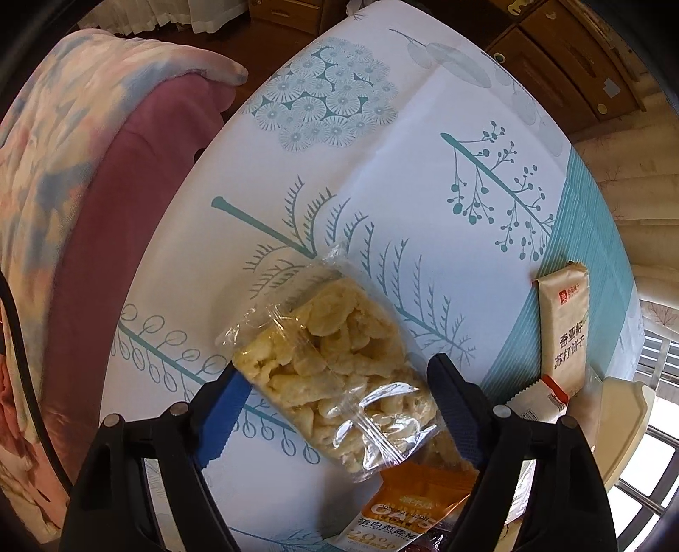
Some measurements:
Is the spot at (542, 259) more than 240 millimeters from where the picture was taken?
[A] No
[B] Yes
A
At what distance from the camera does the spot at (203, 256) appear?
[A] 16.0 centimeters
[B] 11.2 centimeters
B
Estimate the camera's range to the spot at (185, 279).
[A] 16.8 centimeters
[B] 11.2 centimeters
B
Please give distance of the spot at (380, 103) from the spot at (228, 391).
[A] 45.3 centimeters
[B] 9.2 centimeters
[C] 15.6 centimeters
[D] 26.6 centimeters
C
